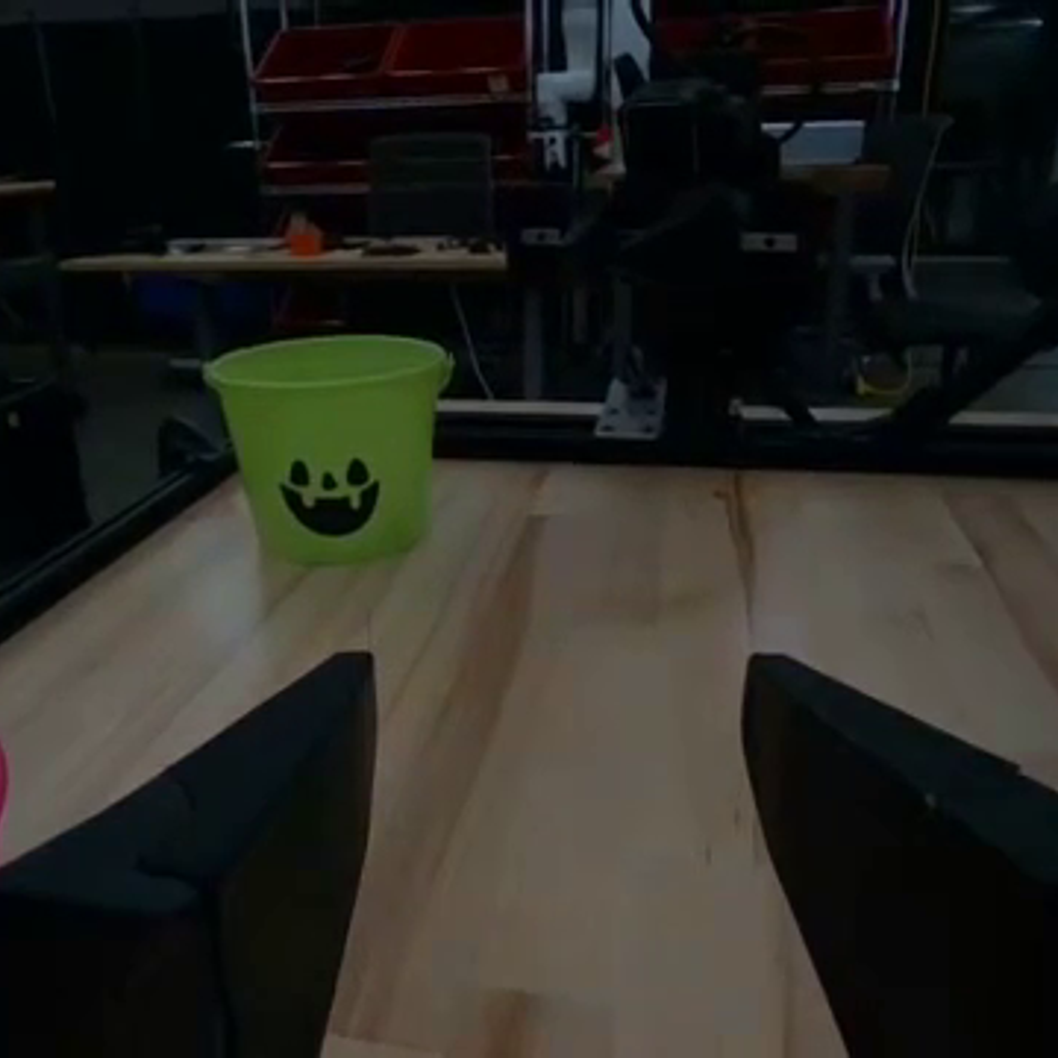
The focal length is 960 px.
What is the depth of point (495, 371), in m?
3.468
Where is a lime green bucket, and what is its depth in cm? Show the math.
Location: (324, 398)
Edges: (236, 449), (430, 449)
Apparent size = 430 − 236 = 194 px
Real size ≈ 11.8 cm
Depth = focal length × real size ÷ apparent size = 960 × 11.8 ÷ 194 = 58.4 cm
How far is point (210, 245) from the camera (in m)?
3.346
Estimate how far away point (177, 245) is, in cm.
336.4
